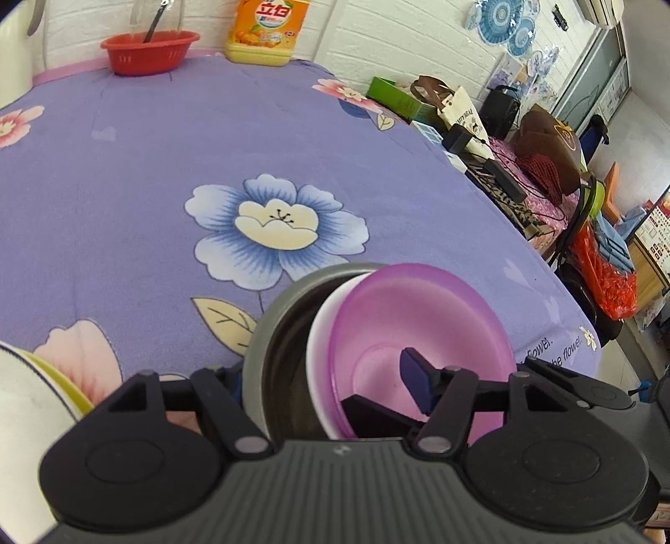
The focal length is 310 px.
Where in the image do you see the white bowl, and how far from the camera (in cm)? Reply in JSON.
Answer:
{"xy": [323, 322], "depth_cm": 12.0}

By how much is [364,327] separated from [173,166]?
215mm

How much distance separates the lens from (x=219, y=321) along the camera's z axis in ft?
0.538

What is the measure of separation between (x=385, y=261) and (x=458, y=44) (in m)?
1.061

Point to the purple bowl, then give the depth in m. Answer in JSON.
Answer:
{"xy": [419, 318], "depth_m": 0.160}

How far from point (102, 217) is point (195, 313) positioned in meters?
0.112

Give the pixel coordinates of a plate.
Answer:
(25, 393)

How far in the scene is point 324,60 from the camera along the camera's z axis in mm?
681

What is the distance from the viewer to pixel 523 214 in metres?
0.636

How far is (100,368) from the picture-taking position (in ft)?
0.389

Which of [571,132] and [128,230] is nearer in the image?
[128,230]

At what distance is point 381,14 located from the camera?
0.618 m

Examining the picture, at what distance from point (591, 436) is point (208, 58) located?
2.308 feet

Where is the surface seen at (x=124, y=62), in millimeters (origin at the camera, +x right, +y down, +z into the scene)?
(-345, -339, 305)

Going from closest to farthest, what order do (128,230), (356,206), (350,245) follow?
(128,230) < (350,245) < (356,206)

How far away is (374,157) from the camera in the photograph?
1.170 ft

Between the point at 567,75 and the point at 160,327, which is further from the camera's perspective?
the point at 567,75

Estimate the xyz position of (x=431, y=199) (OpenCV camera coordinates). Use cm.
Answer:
(9.8, -8.9, 33.9)

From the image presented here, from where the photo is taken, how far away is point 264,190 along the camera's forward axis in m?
0.249

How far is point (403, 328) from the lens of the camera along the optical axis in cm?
16.1
